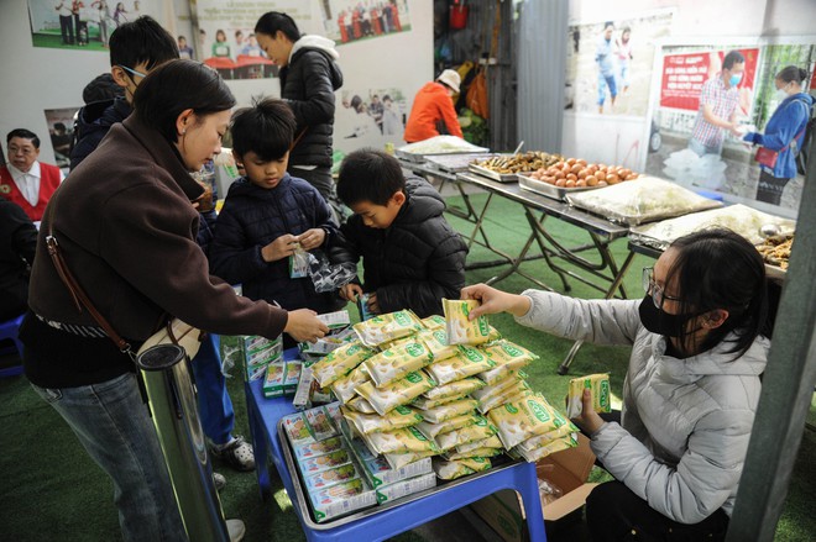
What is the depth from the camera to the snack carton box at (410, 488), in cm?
126.2
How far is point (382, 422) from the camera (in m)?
1.289
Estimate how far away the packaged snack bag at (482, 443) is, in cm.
133.5
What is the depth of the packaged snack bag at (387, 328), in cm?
151.7
